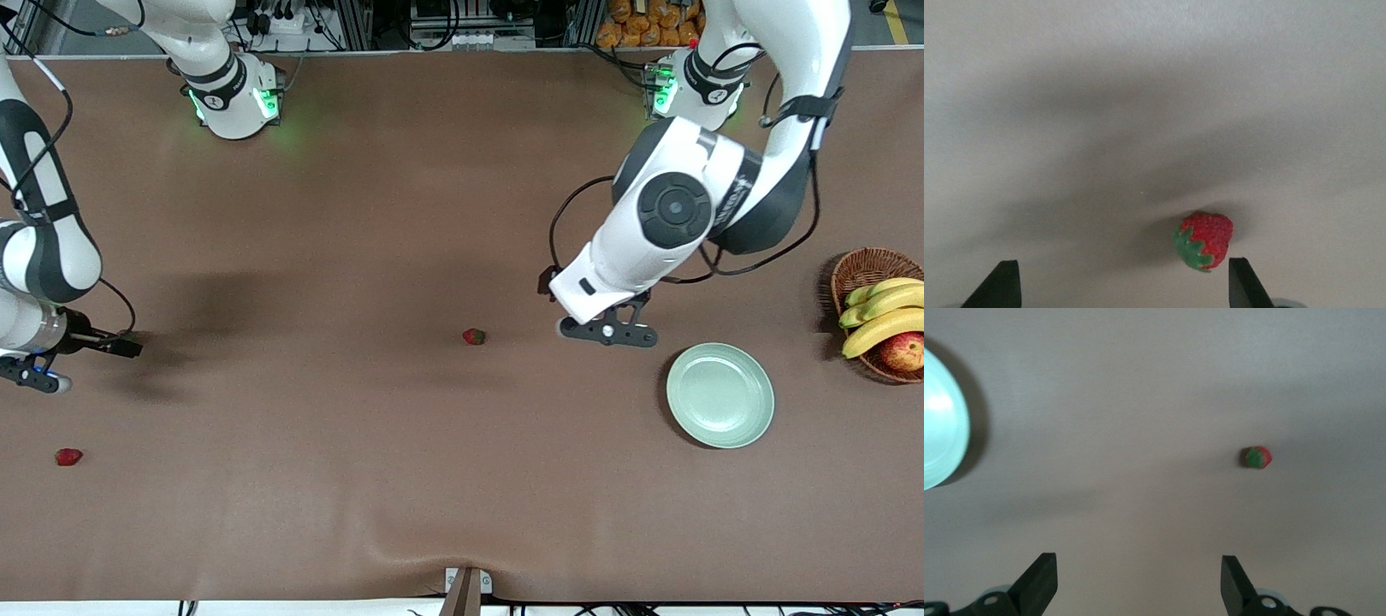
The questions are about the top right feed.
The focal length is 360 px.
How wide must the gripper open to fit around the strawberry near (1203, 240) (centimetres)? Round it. About 3 centimetres, judging by the image.
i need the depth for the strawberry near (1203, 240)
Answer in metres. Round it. 0.20 metres or so.
